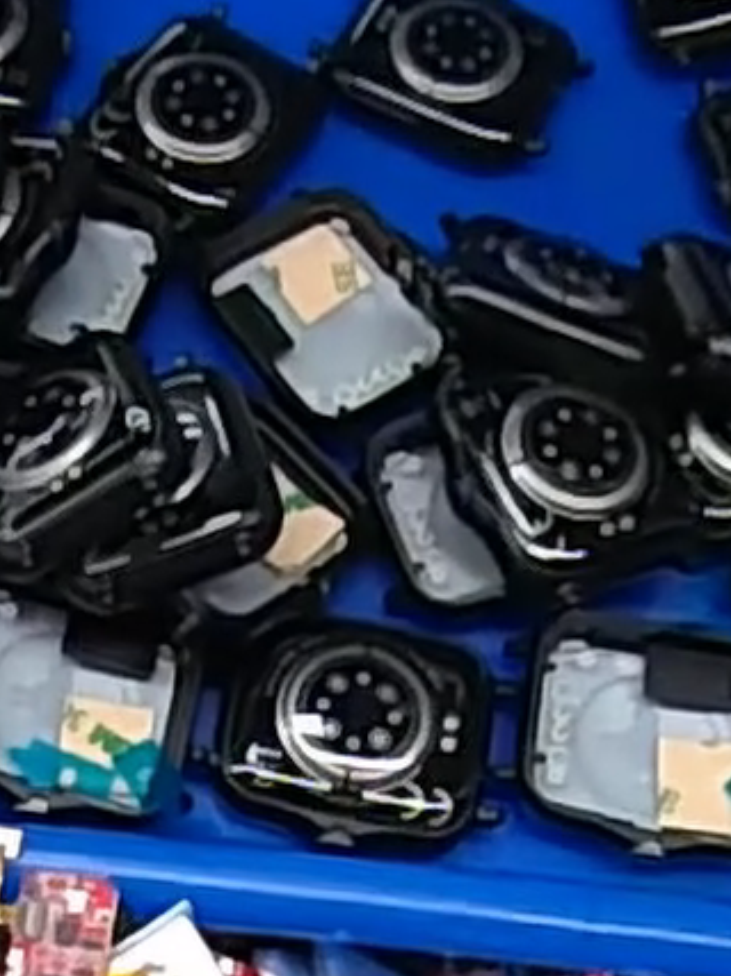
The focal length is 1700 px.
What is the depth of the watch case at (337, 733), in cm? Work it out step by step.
Edge pixels: (218, 733), (491, 733)
Real span ≈ 4.3 cm
Span in the image = 491 - 218 = 273 px
Depth = focal length * real span / span in the image = 1700 * 4.3 / 273 = 26.8 cm
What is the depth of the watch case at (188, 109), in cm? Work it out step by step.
Edge pixels: (117, 59), (279, 174)
Real span ≈ 3.7 cm
Span in the image = sqrt((279 - 117)^2 + (174 - 59)^2) = 199 px
Depth = focal length * real span / span in the image = 1700 * 3.7 / 199 = 31.6 cm
